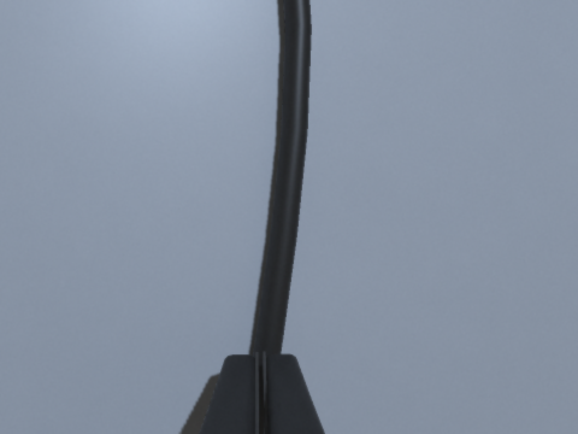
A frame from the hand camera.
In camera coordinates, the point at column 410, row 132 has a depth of 11.7 centimetres.
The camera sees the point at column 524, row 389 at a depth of 12.9 centimetres.
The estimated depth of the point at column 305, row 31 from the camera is 9.9 centimetres.
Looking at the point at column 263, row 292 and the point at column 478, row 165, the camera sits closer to the point at column 263, row 292.
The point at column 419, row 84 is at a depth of 11.8 centimetres.
